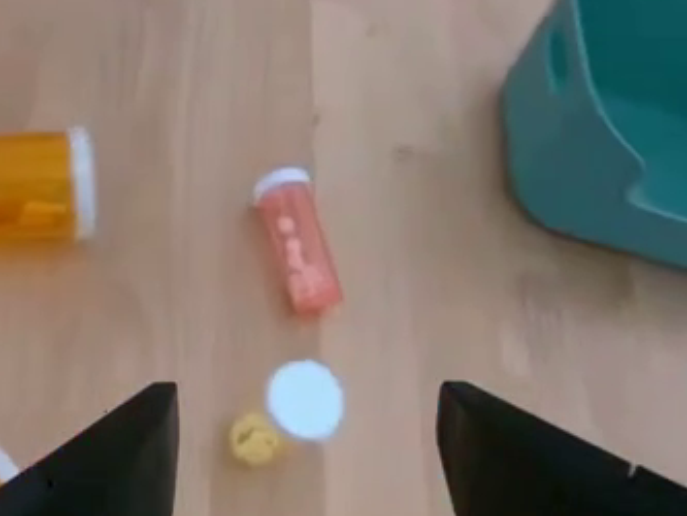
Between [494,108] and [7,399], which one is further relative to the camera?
[494,108]

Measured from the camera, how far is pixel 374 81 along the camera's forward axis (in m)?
0.389

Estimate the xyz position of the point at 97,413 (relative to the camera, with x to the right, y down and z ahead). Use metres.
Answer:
(-0.093, 0.059, 0.241)

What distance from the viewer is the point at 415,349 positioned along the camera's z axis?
0.315m

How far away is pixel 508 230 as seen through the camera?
376 mm

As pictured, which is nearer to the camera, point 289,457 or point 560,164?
point 289,457

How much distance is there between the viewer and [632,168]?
0.321m

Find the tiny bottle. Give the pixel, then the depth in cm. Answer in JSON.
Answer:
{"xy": [291, 409], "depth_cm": 21.1}

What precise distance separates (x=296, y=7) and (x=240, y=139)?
0.355 feet

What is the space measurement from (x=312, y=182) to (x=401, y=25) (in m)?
0.142

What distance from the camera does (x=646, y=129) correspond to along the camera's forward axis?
46.4 cm

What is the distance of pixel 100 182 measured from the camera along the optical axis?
0.287 m

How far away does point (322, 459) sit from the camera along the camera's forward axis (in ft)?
0.890

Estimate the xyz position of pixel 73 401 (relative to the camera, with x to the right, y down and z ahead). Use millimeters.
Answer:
(-103, 54, 240)

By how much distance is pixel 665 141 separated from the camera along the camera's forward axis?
46.6 cm

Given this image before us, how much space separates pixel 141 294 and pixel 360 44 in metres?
0.210

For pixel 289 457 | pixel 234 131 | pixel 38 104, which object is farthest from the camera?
pixel 234 131

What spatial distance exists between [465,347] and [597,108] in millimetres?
122
